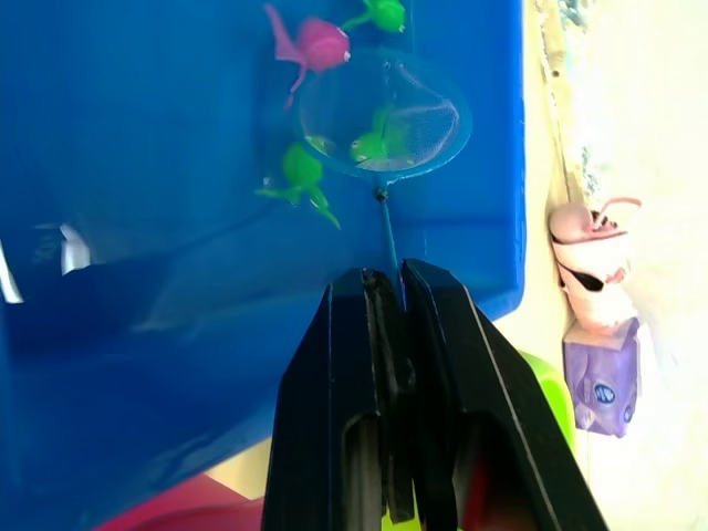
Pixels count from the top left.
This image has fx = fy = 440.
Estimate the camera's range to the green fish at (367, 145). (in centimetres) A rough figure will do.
17 centimetres.
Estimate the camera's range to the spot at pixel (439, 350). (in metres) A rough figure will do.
0.06 metres.
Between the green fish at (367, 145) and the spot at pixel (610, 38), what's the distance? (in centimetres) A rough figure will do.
55 centimetres.
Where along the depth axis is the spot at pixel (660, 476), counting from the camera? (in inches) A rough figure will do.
25 inches.
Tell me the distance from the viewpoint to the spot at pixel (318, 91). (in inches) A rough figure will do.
7 inches.
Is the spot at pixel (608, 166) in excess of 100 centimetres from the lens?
No.
